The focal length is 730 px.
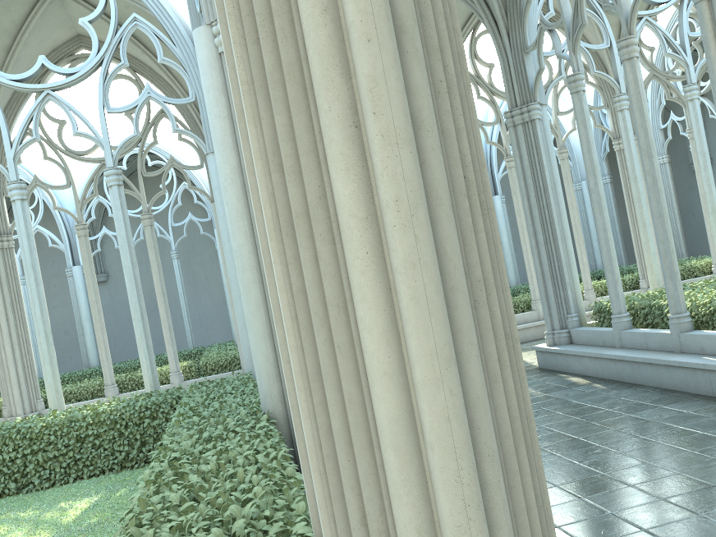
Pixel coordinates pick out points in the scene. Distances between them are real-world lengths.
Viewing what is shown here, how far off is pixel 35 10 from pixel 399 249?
13.0m

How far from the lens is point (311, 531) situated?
8.70 feet

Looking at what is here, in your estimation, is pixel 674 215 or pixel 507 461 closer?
pixel 507 461

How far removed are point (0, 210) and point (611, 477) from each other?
1278cm

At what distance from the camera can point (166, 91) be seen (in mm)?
14977

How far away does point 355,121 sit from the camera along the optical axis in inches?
78.1

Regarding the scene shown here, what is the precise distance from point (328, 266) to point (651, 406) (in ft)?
21.4

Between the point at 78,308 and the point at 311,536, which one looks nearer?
the point at 311,536

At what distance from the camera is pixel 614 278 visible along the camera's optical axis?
31.7ft

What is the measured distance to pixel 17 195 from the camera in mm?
9932

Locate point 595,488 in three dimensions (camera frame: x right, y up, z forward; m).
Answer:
(1.75, -1.62, 5.32)

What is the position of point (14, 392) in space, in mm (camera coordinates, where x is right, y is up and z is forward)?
(-6545, -2371, 13840)

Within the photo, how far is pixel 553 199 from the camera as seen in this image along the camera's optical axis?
11.1m

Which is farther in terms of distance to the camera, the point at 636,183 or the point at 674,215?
the point at 674,215

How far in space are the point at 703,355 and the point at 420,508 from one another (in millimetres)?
7039

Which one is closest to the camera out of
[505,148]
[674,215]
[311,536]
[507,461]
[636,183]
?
[507,461]

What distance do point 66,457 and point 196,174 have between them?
617 inches

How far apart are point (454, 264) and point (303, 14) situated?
2.65 ft

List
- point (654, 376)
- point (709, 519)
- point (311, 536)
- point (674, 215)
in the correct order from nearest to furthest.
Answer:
point (311, 536) → point (709, 519) → point (654, 376) → point (674, 215)

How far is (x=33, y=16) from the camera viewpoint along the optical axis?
507 inches

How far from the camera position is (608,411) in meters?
7.69

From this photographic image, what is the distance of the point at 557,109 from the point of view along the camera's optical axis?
16.6 meters

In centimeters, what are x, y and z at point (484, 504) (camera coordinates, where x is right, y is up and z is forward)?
(35, -65, 198)
